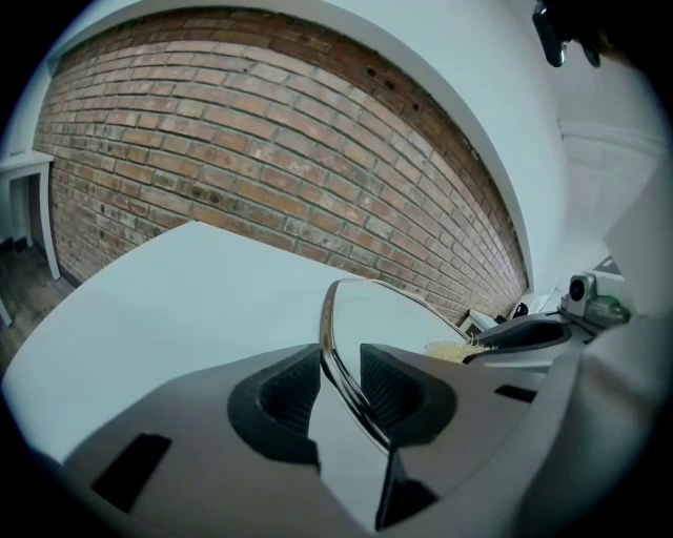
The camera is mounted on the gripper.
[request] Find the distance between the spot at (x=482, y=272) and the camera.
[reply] Estimated at 0.876 m.
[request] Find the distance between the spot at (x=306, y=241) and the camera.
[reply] Estimated at 0.508 m.
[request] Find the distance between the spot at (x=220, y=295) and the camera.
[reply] Estimated at 0.174 m.
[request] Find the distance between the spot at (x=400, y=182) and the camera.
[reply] Estimated at 0.492 m.
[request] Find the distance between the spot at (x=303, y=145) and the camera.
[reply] Estimated at 0.379 m.
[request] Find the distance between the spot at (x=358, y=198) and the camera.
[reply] Estimated at 0.486 m.
